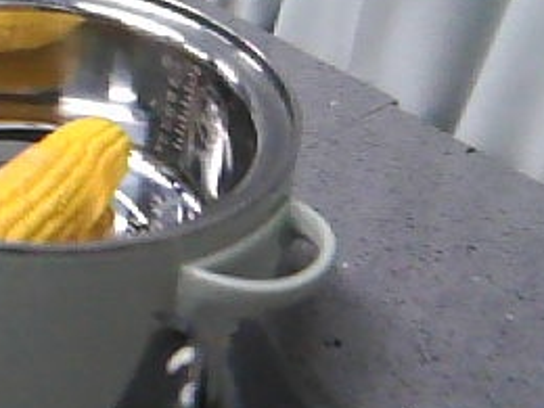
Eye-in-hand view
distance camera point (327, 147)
700 mm
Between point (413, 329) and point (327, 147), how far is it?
175 mm
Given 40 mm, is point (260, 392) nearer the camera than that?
nope
